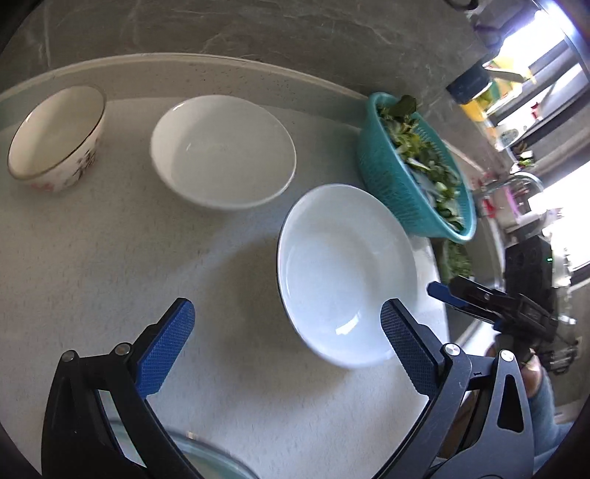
- lens-to-spot at pixel (376, 251) distance: 10.6 in
- lens-to-bench seen at (111, 258) distance: 7.0 in
- lens-to-spot at pixel (306, 80) distance: 11.2 in
- lens-to-spot at pixel (388, 109) distance: 13.4 in
